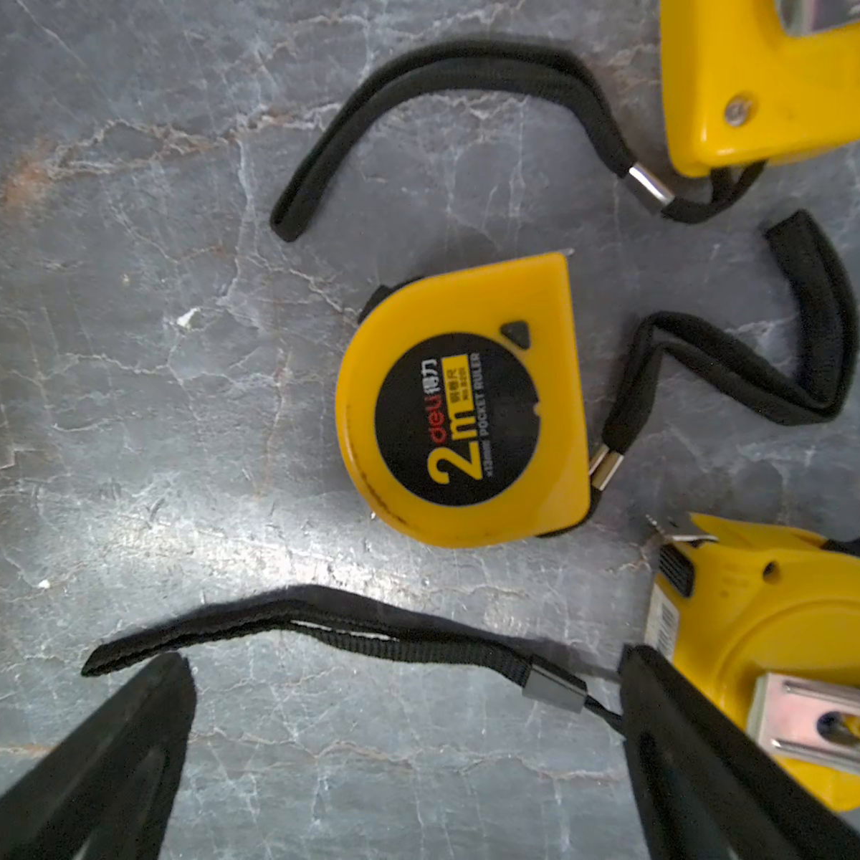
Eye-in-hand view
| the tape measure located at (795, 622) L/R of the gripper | right |
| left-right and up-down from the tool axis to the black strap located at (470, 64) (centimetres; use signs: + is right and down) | (+1.5, -10.7) |
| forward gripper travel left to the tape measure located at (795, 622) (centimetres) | 1.2 |
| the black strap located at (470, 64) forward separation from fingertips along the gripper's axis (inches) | 2.9 |
